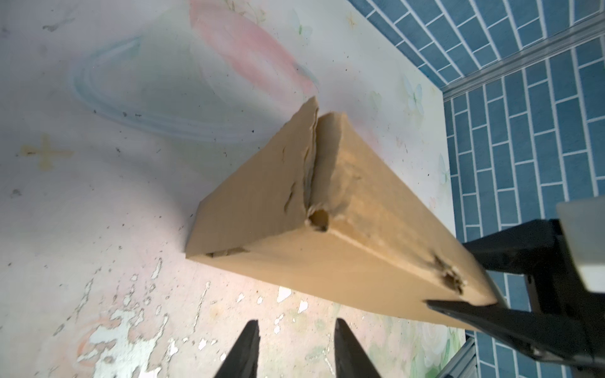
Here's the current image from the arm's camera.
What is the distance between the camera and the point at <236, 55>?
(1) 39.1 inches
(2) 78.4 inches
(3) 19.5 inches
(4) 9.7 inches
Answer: (4) 9.7 inches
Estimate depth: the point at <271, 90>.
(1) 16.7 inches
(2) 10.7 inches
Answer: (2) 10.7 inches
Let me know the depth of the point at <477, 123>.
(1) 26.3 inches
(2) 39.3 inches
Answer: (1) 26.3 inches
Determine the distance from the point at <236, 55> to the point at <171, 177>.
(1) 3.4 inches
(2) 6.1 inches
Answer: (2) 6.1 inches
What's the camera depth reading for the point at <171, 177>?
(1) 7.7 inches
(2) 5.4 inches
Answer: (1) 7.7 inches
